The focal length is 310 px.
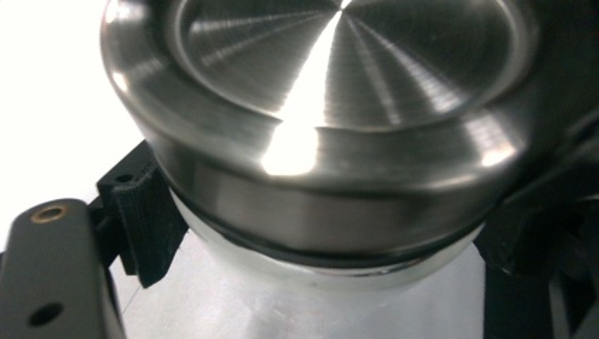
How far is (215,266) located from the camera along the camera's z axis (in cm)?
19.4

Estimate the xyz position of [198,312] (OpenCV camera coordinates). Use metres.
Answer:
(-0.059, 0.084, 0.179)

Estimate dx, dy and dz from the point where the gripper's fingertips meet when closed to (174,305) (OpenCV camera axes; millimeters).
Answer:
(-78, 85, 72)

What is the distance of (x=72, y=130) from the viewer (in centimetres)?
24.1

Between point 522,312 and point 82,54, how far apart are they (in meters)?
0.410

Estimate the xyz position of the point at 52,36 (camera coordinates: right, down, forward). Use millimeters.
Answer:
(-244, -132, 301)

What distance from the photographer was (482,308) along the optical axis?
0.190m

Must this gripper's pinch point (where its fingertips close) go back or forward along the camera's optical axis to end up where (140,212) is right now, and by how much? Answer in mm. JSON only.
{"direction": "back", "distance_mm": 34}

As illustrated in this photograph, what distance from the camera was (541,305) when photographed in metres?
0.190

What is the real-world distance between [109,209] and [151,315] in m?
0.132

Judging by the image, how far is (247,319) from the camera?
17.8 centimetres

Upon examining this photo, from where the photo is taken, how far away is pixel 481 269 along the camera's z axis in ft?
0.667

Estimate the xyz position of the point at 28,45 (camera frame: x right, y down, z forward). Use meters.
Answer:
(-0.258, -0.118, 0.291)

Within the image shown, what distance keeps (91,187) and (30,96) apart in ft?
0.378

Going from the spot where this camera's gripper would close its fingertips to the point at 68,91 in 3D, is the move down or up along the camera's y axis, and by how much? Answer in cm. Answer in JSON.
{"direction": "up", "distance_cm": 6.3}

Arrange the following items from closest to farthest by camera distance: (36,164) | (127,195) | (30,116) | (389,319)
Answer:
(127,195) → (389,319) → (36,164) → (30,116)

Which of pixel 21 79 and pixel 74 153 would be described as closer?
pixel 74 153

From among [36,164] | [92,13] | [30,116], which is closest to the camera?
[36,164]

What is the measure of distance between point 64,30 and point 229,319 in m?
0.327

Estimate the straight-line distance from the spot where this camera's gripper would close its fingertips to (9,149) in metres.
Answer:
0.253

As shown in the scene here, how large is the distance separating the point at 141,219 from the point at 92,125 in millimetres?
220

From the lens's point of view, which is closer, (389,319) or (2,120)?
(389,319)

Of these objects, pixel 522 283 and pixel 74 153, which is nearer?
pixel 522 283

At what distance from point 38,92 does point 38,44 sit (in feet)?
0.226

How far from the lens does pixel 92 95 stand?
262 millimetres

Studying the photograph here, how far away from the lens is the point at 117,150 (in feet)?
0.769

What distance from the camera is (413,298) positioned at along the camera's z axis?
191 mm
